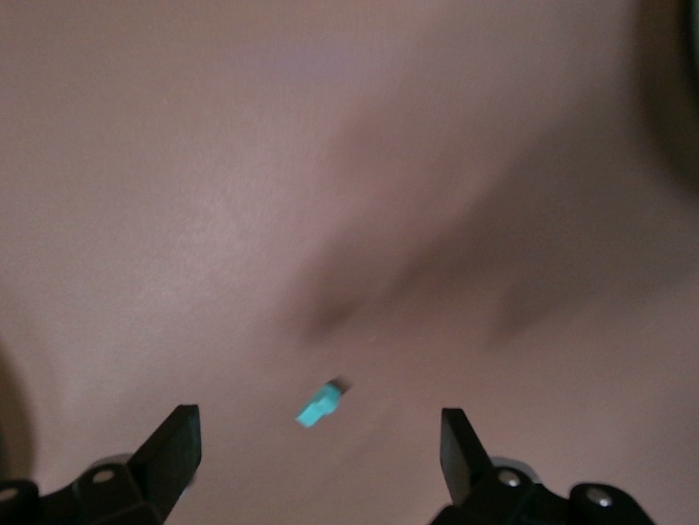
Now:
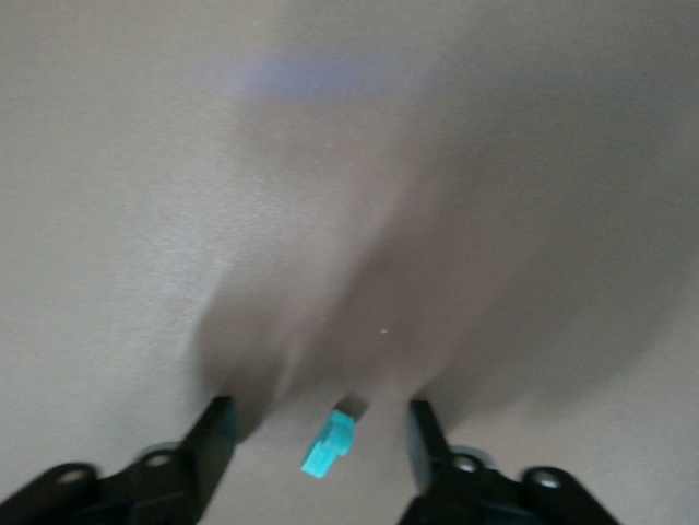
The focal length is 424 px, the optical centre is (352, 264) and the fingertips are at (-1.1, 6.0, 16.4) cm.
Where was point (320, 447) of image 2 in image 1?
[313, 407]
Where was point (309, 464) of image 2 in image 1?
[303, 416]
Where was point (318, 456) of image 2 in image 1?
[310, 413]
